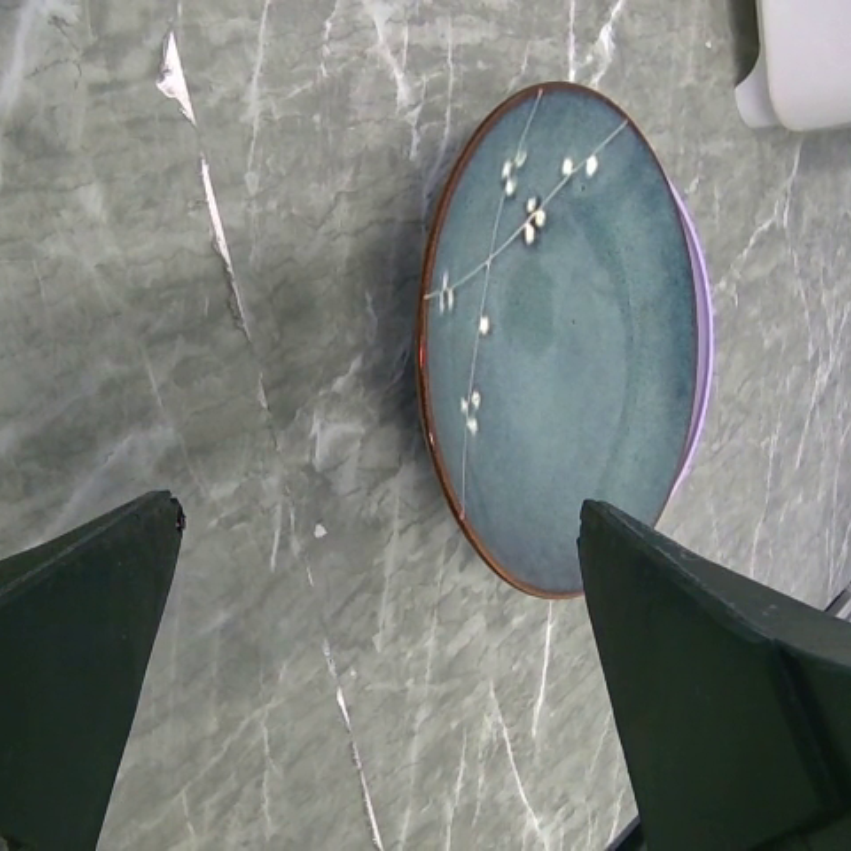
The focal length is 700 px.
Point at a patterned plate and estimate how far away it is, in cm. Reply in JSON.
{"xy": [559, 353], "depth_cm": 31.0}
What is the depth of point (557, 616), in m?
0.356
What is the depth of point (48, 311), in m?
0.202
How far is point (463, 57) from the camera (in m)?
0.292
